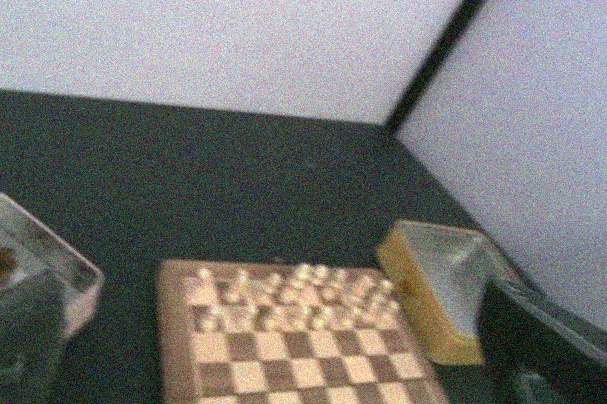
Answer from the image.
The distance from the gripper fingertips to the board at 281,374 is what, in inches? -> 14.5 inches
